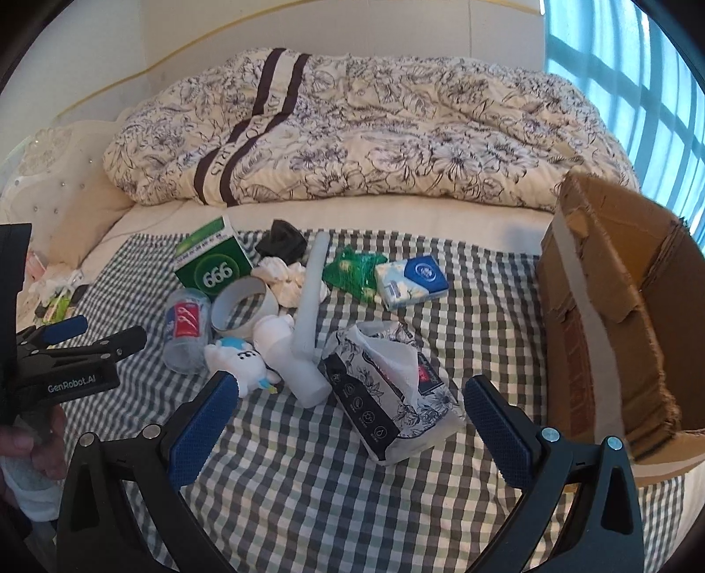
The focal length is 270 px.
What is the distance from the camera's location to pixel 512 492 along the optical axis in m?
0.158

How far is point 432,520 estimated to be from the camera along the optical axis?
156mm

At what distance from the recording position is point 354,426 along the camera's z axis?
0.687ft

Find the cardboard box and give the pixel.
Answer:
(617, 318)

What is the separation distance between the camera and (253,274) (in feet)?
1.033

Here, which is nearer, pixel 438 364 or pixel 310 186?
pixel 438 364

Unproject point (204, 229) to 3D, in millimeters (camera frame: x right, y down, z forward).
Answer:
(-202, -91, 326)

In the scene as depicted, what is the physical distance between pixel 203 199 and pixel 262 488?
0.608 meters

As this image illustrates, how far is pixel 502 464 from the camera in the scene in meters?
0.066

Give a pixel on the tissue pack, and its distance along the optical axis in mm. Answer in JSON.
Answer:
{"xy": [391, 396], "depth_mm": 195}

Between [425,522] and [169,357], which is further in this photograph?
[169,357]

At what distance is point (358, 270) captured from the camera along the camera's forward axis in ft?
1.025

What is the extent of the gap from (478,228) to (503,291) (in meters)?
0.135

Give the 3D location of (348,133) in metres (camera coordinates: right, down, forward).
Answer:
(-0.007, -0.345, 0.506)

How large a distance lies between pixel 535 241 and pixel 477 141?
227 millimetres

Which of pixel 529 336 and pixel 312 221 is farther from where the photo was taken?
pixel 312 221

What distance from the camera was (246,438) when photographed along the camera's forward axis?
221 millimetres

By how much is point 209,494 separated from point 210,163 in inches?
25.43

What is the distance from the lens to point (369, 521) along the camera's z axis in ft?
0.538
